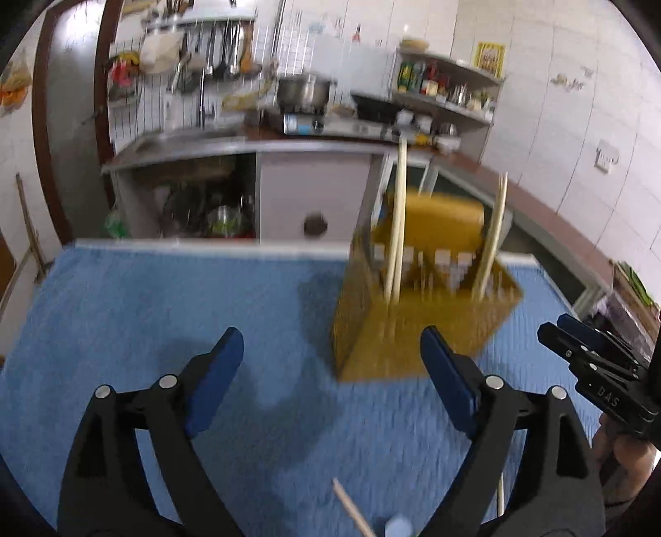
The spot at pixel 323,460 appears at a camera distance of 169 mm.
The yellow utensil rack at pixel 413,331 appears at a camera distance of 182 mm.
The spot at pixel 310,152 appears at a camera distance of 992 mm.
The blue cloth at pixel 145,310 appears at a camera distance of 249 mm.
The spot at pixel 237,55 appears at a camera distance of 906 mm.
